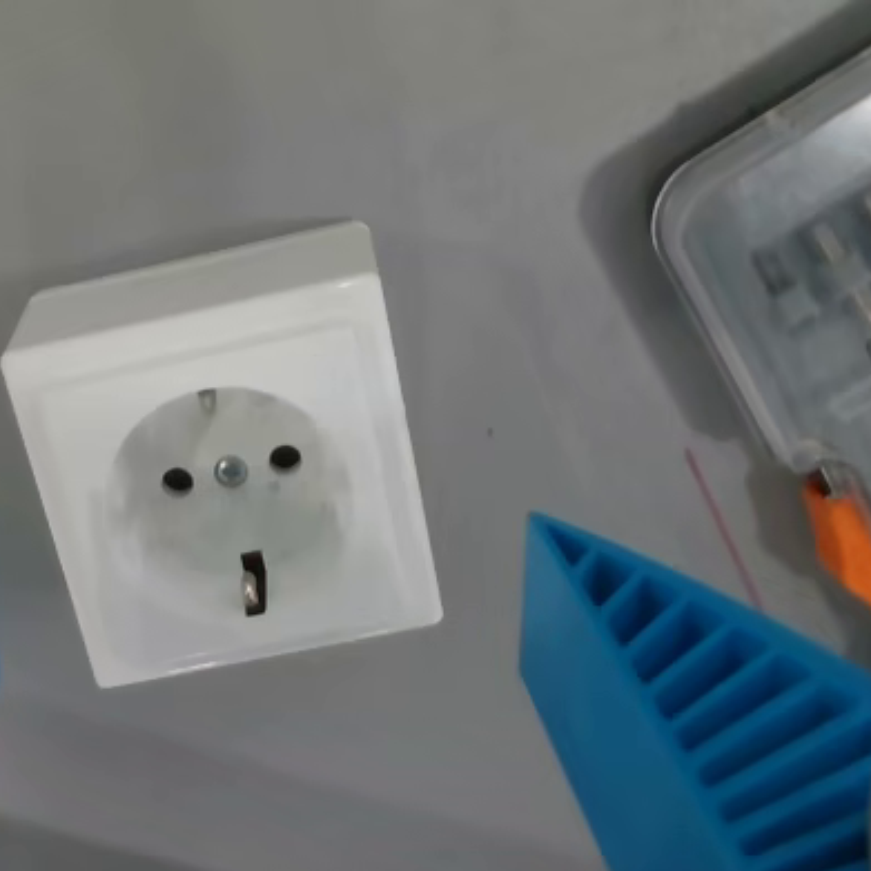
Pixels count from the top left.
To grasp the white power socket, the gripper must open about 2.4 inches.
